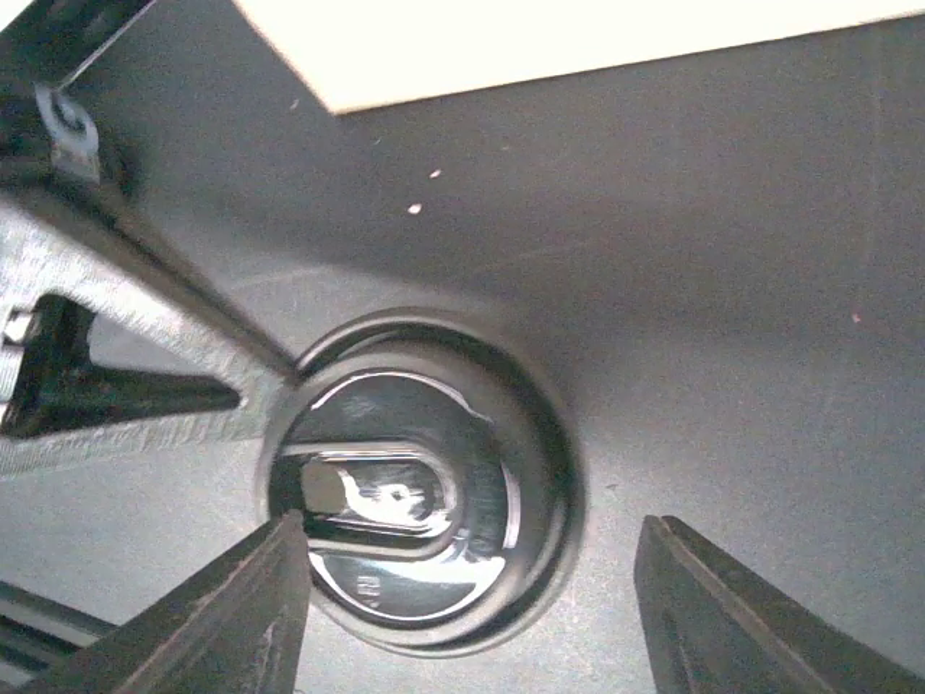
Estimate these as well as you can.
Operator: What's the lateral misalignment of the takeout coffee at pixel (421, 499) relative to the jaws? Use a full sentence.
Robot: Measured left/right from the fingertips, the takeout coffee at pixel (421, 499) sits 0.5 in to the left.
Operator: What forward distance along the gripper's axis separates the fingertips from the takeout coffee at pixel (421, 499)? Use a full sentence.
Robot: Ignoring sideways offset, the takeout coffee at pixel (421, 499) is ahead of the fingertips along the gripper's axis by 1.3 in.
